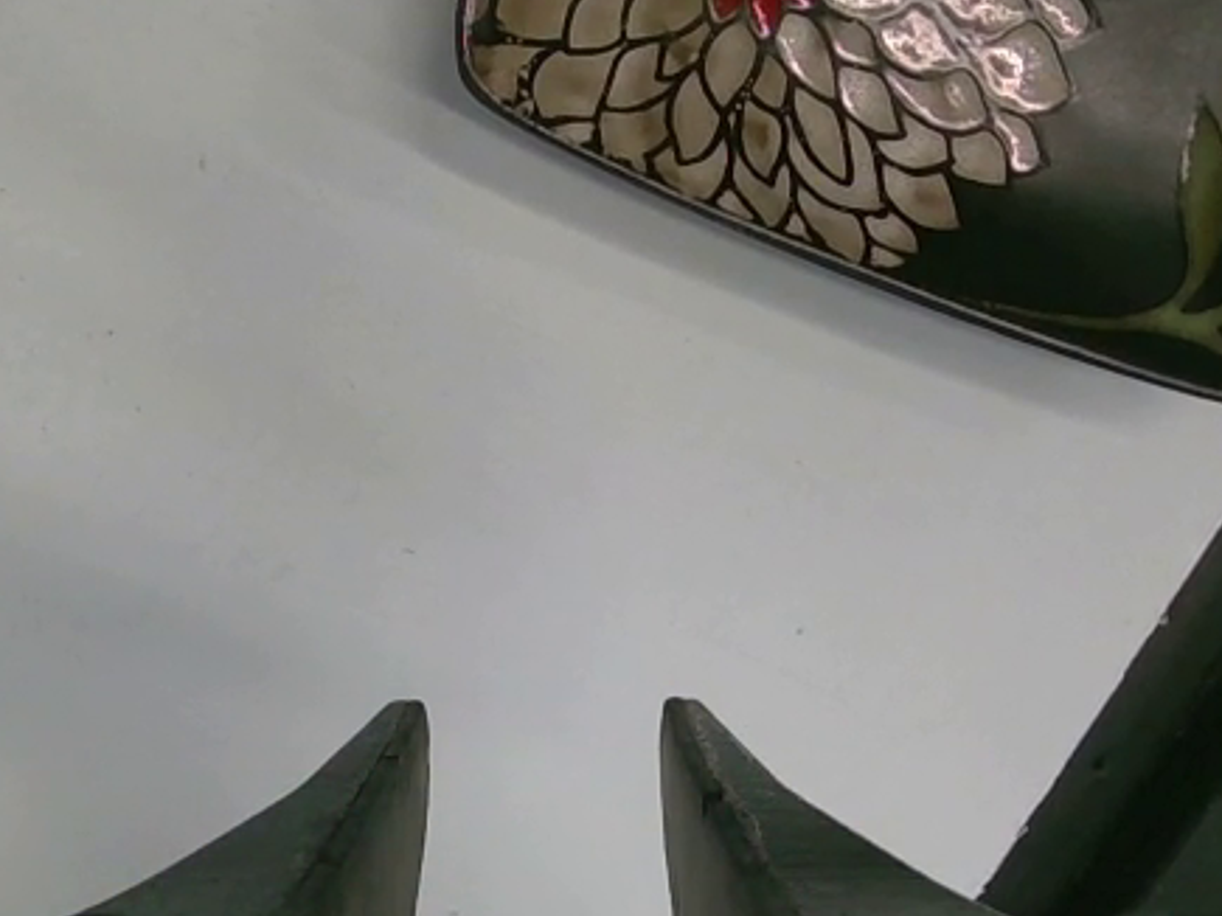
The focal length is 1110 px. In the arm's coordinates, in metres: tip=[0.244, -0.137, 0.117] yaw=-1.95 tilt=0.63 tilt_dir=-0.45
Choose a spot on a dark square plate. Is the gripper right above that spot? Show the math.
Dark square plate: at (1136, 141)
Going straight down, the gripper lands at: (514, 526)
Error right in the image ≈ 0.131 m
Error up in the image ≈ 0.082 m
Image right, in the arm's axes = (cos(yaw), sin(yaw)) = (cos(-1.95), sin(-1.95)) = (-0.370, -0.929)
Image up, in the arm's axes = (-sin(yaw), cos(yaw)) = (0.929, -0.370)
Move = error right * image right + error up * image up = 0.131 * (-0.370, -0.929) + 0.082 * (0.929, -0.370) = (0.028, -0.152) m
Target = tip + move = (0.244, -0.137) + (0.028, -0.152) = (0.272, -0.289) m
Length of the move = sqrt(0.028^2 + (-0.152)^2) = 0.155 m
Lined up (within 0.02 m)? 0.155 >= 0.02, so no
